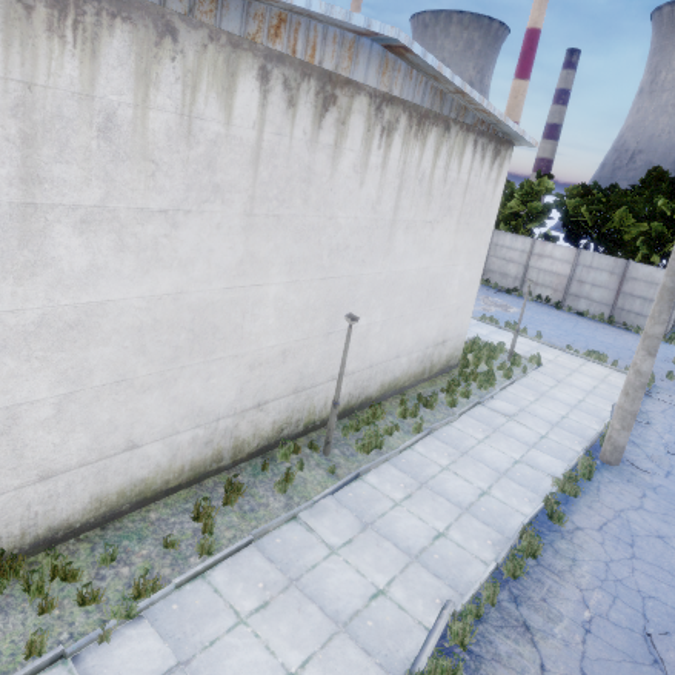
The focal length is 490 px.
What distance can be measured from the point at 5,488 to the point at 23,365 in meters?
1.81

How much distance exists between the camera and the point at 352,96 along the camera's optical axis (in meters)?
9.18

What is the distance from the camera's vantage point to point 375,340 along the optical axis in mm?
13136

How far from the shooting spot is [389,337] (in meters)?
13.6

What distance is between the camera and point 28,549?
7646 mm

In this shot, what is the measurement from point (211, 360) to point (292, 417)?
3161 mm

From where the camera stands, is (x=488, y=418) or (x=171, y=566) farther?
(x=488, y=418)

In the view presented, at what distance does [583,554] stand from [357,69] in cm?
1033

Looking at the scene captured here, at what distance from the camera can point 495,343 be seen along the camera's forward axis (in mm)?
21677

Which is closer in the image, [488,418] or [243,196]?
[243,196]

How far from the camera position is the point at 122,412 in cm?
796

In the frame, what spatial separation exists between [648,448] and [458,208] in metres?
8.84

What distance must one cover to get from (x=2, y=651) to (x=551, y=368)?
18.6m

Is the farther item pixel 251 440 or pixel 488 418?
pixel 488 418

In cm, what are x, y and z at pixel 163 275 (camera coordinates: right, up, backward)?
(-271, 99, -756)

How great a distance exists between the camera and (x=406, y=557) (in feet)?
30.2

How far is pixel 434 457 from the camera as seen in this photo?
40.5 ft

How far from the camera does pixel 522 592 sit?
896 centimetres

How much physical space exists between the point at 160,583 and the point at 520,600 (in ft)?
19.0

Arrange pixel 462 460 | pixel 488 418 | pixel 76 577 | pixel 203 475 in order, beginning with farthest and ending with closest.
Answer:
pixel 488 418
pixel 462 460
pixel 203 475
pixel 76 577

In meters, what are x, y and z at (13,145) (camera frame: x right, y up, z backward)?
(-3.75, 2.23, -5.39)

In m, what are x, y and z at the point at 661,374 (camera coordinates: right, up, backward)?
(13.77, -1.43, -21.49)

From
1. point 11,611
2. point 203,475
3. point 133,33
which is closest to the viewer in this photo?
point 133,33
